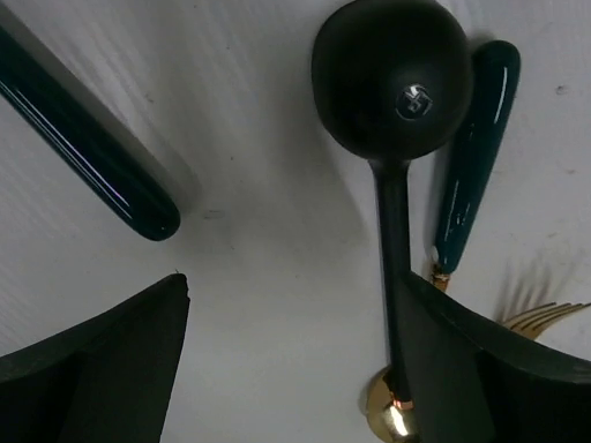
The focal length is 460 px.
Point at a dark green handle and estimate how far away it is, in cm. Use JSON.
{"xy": [495, 59], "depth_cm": 13.1}
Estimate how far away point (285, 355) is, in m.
0.197
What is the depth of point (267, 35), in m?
0.128
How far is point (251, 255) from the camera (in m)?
0.167
